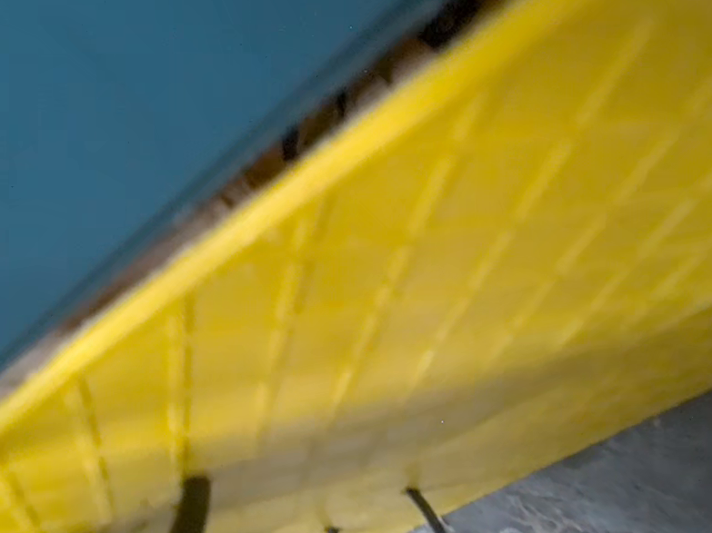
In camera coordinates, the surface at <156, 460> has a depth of 7.1 centimetres.
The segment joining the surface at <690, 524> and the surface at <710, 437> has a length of 1.9 centimetres.
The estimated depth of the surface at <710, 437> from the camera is 15.7 centimetres.
